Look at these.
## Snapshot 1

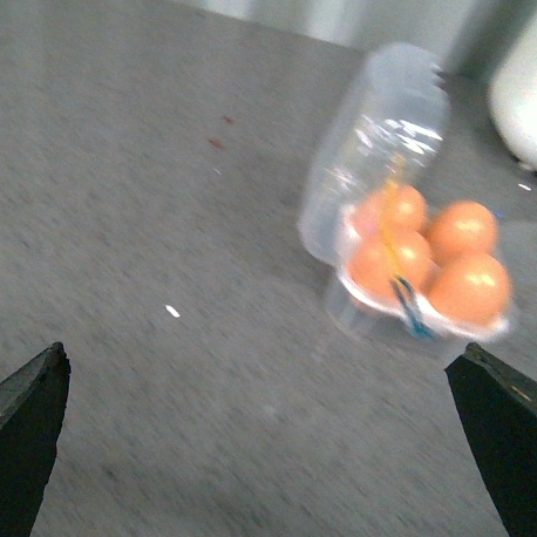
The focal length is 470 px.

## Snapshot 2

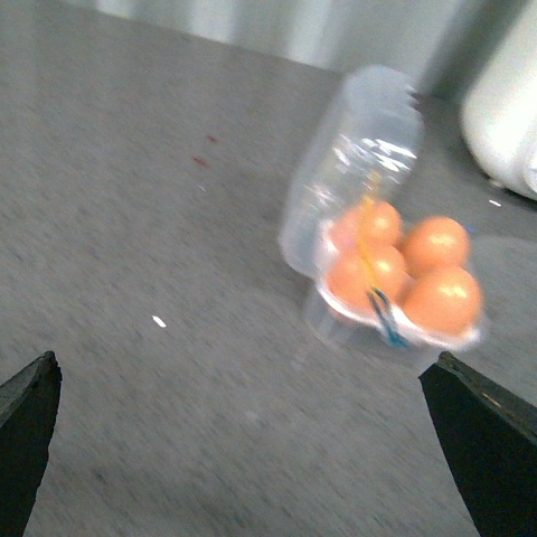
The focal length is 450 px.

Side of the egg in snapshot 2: right.
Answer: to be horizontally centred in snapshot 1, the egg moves left.
